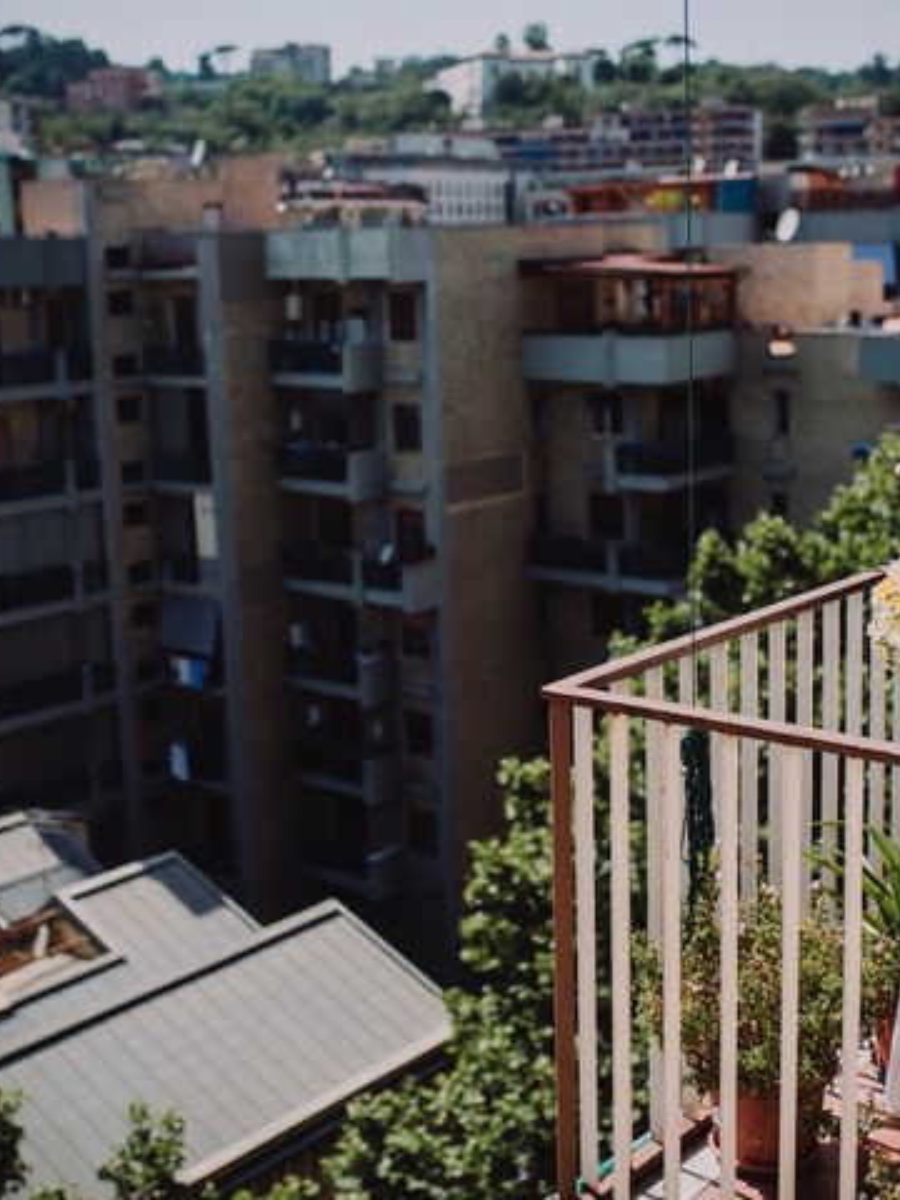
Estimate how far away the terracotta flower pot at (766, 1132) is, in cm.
414.1
